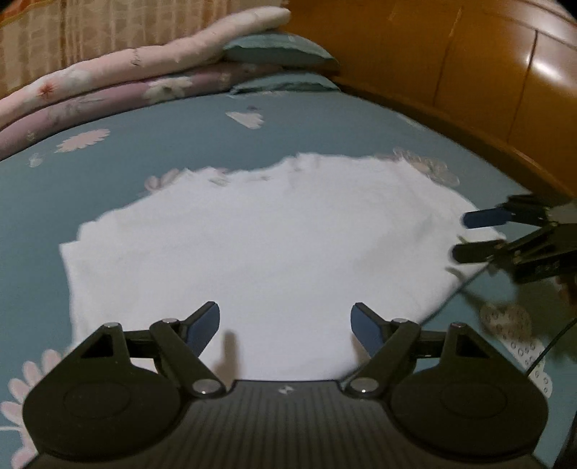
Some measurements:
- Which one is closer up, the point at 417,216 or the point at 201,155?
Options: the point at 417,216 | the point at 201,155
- the point at 417,216
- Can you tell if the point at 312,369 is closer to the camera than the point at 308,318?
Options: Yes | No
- Yes
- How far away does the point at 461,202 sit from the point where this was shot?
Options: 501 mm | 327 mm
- 327 mm
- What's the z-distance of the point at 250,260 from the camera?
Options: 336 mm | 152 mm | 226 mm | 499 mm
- 226 mm
